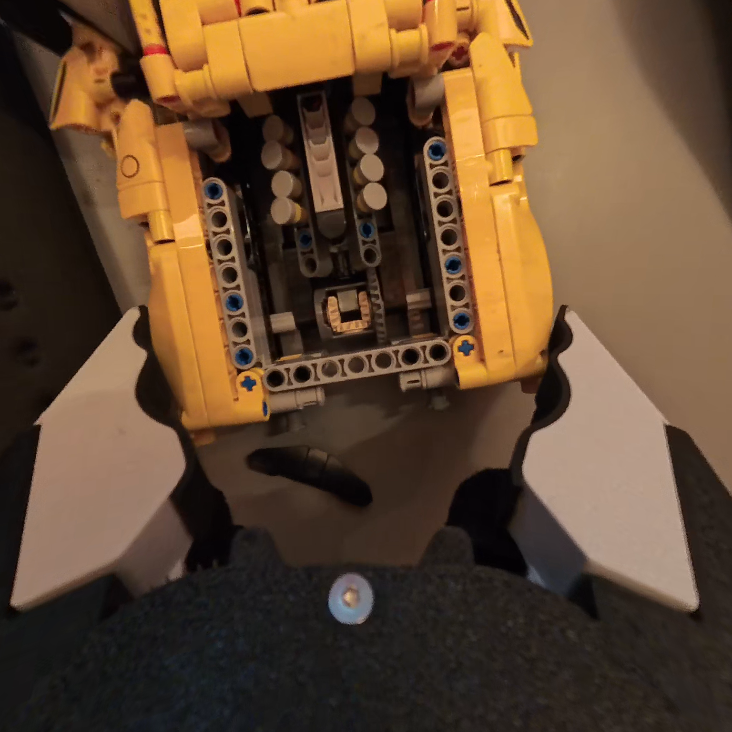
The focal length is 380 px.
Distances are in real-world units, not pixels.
Measured point to point, pixel (399, 302) and pixel (558, 573) are 8.6 centimeters apart.
Measured point to point, pixel (48, 15) and pixel (329, 103) are 8.5 centimeters apart.
Measured point to point, pixel (428, 190) and pixel (353, 507) are 12.5 centimeters apart.
In the depth comparison of pixel (428, 190) and pixel (353, 507), the closer one is pixel (428, 190).
The distance between the lens and pixel (36, 651) is 5.1 centimeters.
Pixel (329, 103) appears at a camera distance of 10.3 centimeters.
The depth of pixel (558, 573) is 6.6 centimeters.
Pixel (48, 15) lies at roughly 10.0 centimeters from the camera.
